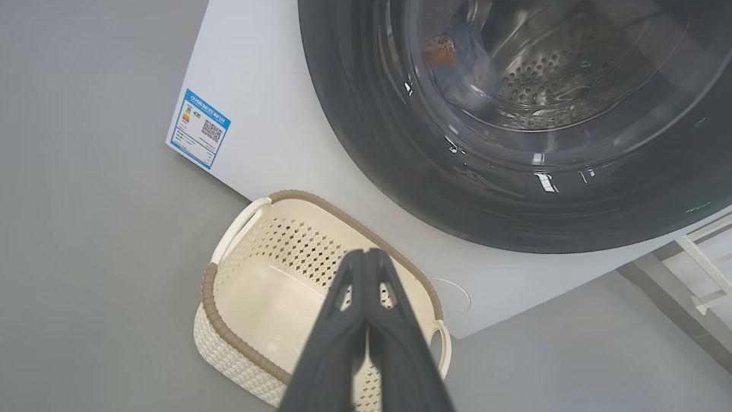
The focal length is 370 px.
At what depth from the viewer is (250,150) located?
0.50 m

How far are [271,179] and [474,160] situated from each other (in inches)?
11.02

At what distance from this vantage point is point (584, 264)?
0.48 meters

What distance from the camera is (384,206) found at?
0.50m

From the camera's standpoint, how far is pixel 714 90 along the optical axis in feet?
1.00

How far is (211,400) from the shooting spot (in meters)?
0.42

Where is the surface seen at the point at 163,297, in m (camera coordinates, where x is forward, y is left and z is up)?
(0.452, 0.242, -0.110)

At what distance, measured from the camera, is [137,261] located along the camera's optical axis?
1.500 ft

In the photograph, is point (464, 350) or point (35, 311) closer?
point (35, 311)

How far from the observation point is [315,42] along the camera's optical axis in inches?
13.81

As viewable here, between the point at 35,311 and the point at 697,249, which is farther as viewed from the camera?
the point at 697,249

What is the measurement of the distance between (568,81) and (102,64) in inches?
26.14

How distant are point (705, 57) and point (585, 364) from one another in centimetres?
77.8

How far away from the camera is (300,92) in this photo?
0.43m

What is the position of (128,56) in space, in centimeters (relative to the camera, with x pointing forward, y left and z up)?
(61.3, 39.6, 24.9)

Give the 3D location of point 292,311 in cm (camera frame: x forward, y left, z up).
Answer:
(53.3, 10.4, -14.9)

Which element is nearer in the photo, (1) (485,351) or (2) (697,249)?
(1) (485,351)

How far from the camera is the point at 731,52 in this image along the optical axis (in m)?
0.29

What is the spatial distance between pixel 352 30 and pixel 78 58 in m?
0.48

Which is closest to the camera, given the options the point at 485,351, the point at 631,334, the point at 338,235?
the point at 338,235

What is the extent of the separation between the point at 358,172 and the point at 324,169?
0.05 meters

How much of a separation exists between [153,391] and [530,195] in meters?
0.45

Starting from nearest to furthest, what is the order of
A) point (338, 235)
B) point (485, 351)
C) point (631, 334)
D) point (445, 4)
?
1. point (445, 4)
2. point (338, 235)
3. point (485, 351)
4. point (631, 334)
